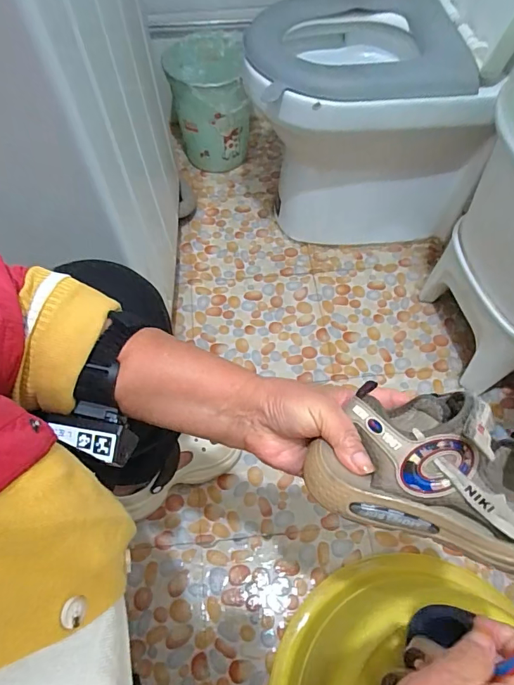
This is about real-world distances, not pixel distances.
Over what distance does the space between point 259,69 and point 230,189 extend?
41.2cm

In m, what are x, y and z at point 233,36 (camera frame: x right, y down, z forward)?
(-0.056, -0.758, 1.143)

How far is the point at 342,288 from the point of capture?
3.417 feet

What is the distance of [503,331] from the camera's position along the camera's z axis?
75.4 cm

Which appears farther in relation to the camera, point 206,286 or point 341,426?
point 206,286

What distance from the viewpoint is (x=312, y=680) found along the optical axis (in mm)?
567

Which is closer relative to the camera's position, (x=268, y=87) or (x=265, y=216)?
(x=268, y=87)

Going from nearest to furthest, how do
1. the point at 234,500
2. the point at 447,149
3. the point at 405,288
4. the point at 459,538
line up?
the point at 459,538 → the point at 234,500 → the point at 447,149 → the point at 405,288

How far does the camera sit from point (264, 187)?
123.7 centimetres

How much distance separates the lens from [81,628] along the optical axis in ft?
0.670

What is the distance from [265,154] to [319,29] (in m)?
0.391

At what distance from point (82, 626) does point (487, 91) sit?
1.005 metres

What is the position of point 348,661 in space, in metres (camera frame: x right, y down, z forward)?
(0.115, 0.400, 0.497)

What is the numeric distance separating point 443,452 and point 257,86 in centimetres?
75.3

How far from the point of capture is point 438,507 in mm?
277

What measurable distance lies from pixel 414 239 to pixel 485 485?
36.80 inches

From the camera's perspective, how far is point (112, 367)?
0.332 meters

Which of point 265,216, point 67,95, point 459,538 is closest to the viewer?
point 459,538

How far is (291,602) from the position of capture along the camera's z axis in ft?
2.201

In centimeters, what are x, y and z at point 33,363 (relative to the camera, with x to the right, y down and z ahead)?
(-16.5, 1.7, 31.8)

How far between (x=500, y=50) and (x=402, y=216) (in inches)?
13.45

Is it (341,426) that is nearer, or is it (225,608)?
(341,426)

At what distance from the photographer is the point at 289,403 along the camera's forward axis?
32.1 centimetres
